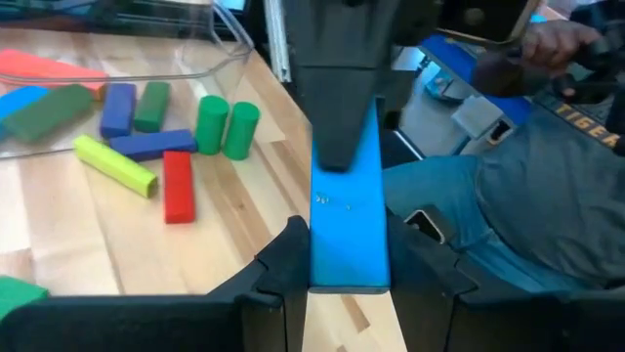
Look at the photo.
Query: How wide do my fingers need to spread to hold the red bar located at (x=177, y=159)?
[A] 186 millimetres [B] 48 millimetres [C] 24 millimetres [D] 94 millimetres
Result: C
